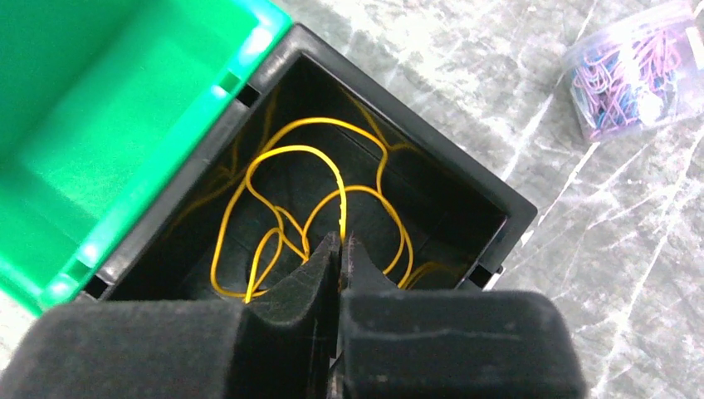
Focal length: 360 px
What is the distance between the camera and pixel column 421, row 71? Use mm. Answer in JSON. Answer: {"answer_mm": 221}
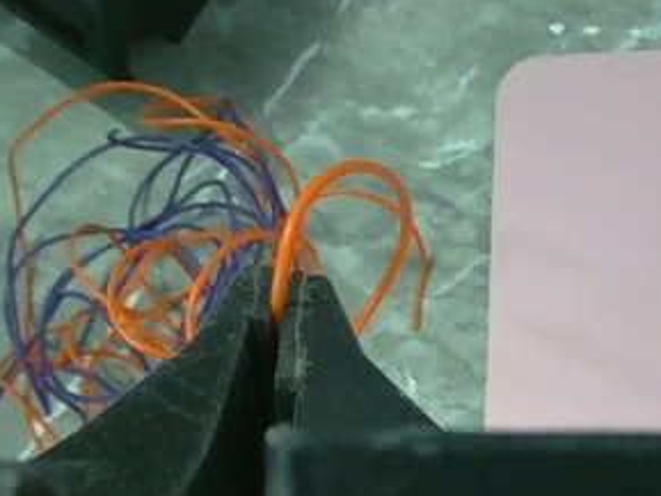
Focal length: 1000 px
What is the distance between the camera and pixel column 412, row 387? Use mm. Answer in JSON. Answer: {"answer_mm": 300}
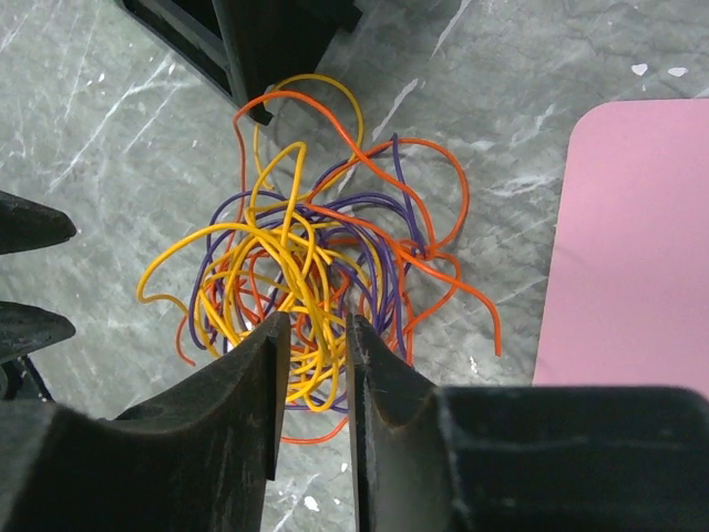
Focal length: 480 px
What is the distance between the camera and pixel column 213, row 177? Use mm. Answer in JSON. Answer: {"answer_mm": 258}
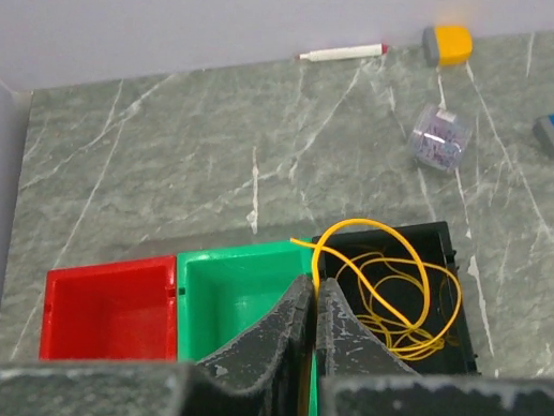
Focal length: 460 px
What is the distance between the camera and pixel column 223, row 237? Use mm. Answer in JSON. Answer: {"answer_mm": 510}
